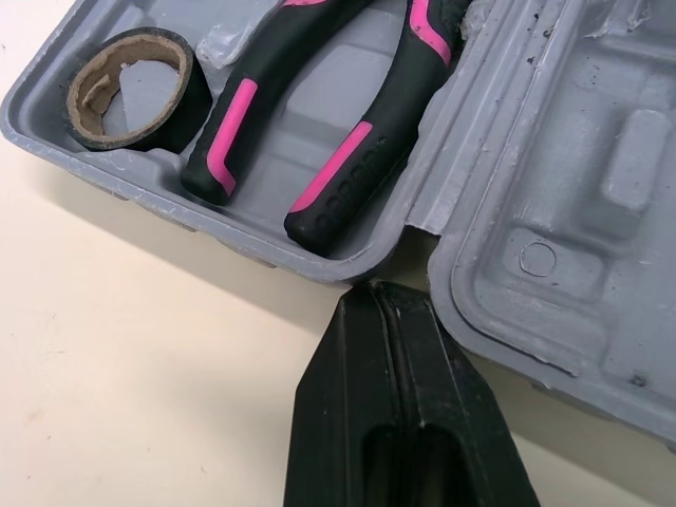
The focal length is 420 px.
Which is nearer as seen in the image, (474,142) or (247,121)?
(474,142)

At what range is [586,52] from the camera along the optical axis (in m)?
0.10

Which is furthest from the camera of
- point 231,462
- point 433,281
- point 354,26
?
point 354,26

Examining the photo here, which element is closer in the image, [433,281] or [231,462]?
[433,281]

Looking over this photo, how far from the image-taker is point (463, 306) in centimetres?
7.4

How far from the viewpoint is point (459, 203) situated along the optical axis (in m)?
0.08

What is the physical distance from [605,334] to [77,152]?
0.14m

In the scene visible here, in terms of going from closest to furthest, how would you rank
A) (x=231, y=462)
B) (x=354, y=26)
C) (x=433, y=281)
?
(x=433, y=281)
(x=231, y=462)
(x=354, y=26)

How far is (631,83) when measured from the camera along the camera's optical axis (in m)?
0.10

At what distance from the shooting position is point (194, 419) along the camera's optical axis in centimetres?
10.2

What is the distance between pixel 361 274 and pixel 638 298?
0.187 ft

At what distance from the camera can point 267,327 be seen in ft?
0.34

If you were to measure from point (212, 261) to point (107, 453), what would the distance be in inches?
2.17

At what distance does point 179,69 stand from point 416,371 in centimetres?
10.7

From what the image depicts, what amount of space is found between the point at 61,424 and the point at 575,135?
14.9cm

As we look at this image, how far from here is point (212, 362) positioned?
0.11 m

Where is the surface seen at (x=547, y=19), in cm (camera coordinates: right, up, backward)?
(4.5, 5.1, -9.1)

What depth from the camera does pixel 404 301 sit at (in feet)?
0.27

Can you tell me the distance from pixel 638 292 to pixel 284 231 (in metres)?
0.08

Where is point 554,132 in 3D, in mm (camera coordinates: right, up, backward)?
(50, 29, -99)

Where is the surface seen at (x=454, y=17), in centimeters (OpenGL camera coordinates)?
(2.7, 5.8, -10.2)

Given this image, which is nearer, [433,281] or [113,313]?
[433,281]

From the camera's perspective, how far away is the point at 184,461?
0.328 feet
